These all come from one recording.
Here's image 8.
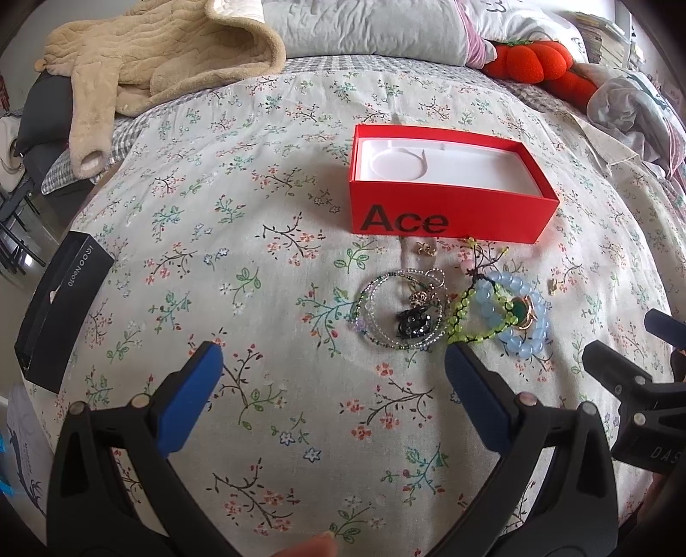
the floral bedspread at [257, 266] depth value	20.4 cm
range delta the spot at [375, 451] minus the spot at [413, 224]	-7.8 cm
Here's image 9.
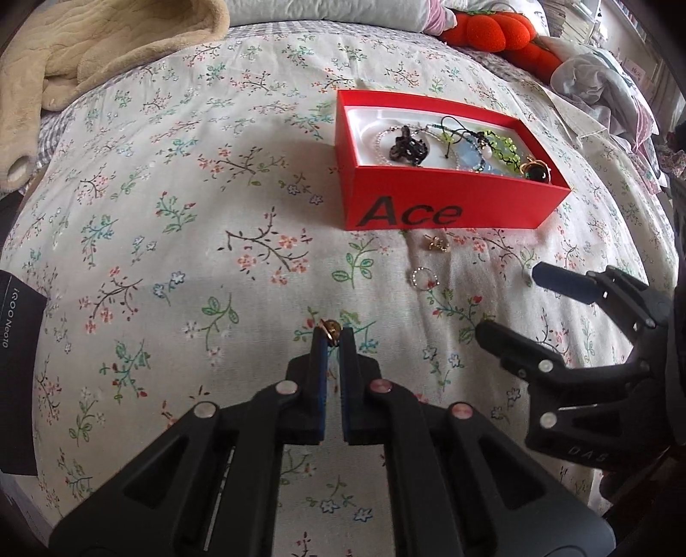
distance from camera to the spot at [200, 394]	11.7 cm
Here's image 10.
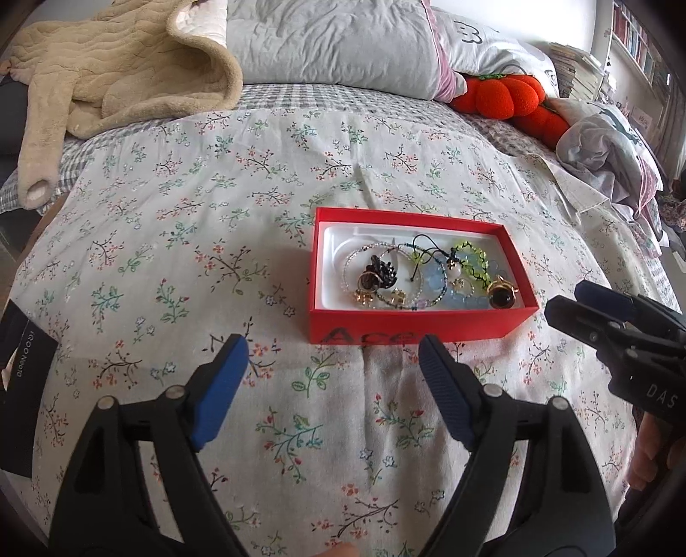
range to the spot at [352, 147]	36.9 cm
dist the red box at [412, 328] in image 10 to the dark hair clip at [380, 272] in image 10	4.5 cm
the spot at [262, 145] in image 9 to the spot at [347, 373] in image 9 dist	19.5 cm
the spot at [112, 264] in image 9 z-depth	14.3 cm
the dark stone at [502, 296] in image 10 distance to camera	16.3 cm
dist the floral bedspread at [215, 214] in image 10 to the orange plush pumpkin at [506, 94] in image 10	80.2 cm
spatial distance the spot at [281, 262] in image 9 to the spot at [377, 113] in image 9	13.2 cm
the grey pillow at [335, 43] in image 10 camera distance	45.7 cm
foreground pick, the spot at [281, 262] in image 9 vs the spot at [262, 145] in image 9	The spot at [281, 262] in image 9
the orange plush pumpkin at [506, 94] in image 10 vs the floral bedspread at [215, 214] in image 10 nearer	The floral bedspread
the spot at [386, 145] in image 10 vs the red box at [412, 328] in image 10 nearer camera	The red box at [412, 328] in image 10
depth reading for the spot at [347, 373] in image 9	8.5 cm
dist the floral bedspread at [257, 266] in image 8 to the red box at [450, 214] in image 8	15.7 cm
